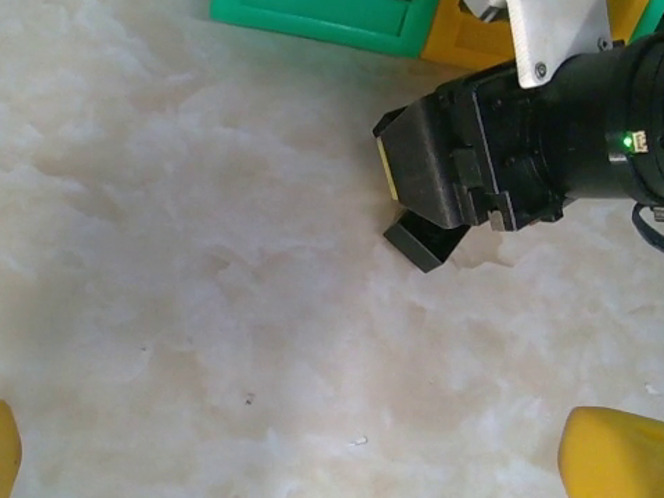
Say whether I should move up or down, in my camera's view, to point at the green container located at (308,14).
To point right at the green container, the image-frame shift for the gripper is up.
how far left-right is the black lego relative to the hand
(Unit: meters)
Relative to the jaws, the side-to-side position of the black lego is 0.067 metres to the right.
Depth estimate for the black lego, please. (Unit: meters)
From the viewpoint of this photo, the black lego is 0.276 metres away.
